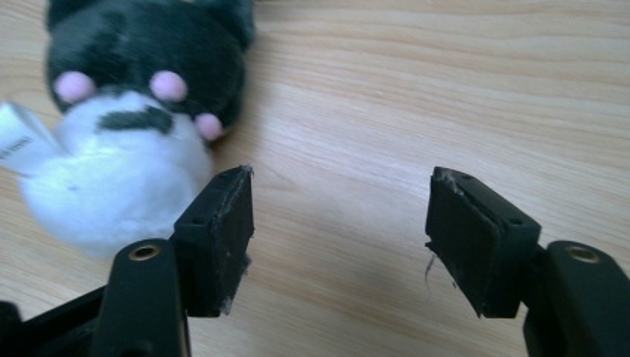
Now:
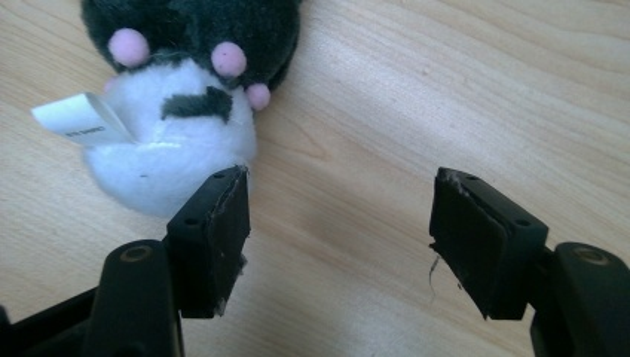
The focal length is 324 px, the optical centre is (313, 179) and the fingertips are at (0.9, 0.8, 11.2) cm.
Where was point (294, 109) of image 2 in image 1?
[255, 148]
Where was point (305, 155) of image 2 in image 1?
[273, 189]
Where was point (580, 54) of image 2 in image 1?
[523, 54]
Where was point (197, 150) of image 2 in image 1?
[130, 158]
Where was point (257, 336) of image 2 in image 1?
out of view
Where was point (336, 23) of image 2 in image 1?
[285, 72]
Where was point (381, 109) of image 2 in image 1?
[343, 133]
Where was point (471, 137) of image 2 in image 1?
[444, 142]
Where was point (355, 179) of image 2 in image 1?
[329, 204]
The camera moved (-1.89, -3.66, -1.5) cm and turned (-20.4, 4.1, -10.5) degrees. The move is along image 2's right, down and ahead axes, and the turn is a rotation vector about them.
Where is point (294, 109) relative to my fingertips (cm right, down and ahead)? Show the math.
Match in image 1: (255, 148)
Lens distortion: small
Without the rotation = (255, 148) rotated by (20.4, -4.1, 10.5) degrees = (242, 7)
Parallax in y = 7 - 109 = -102 px
Pixels from centre = 7 - 179 = -172 px
Depth = (focal length * move down - pixels from centre * move ahead) / parallax = (324 * (-3.66) - (-172) * (-1.5)) / (-102) = (-1185.84 - 258) / (-102) = -1443.84 / (-102) = 14.2 cm
Right of the camera = (x - centre x) * depth / focal length = (294 - 313) * 14.2 / 324 = -0.8 cm
Down from the camera = (y - centre y) * depth / focal length = (109 - 179) * 14.2 / 324 = -3.1 cm
Offset = (right, down, depth) - fingertips = (-0.8, -3.1, 14.2) - (0.9, 0.8, 11.2) = (-1.7, -3.9, 3.0) cm
Between the fingers? no
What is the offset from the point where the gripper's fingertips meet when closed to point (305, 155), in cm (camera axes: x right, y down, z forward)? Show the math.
Match in image 1: (273, 189)
Lens distortion: small
Without the rotation = (273, 189) rotated by (20.4, -4.1, 10.5) degrees = (256, 59)
Parallax in y = 59 - 155 = -96 px
Pixels from centre = 59 - 179 = -120 px
Depth = (focal length * move down - pixels from centre * move ahead) / parallax = (324 * (-3.66) - (-120) * (-1.5)) / (-96) = (-1185.84 - 180) / (-96) = -1365.84 / (-96) = 14.2 cm
Right of the camera = (x - centre x) * depth / focal length = (305 - 313) * 14.2 / 324 = -0.4 cm
Down from the camera = (y - centre y) * depth / focal length = (155 - 179) * 14.2 / 324 = -1.1 cm
Offset = (right, down, depth) - fingertips = (-0.4, -1.1, 14.2) - (0.9, 0.8, 11.2) = (-1.3, -1.9, 3.0) cm
Between the fingers? no
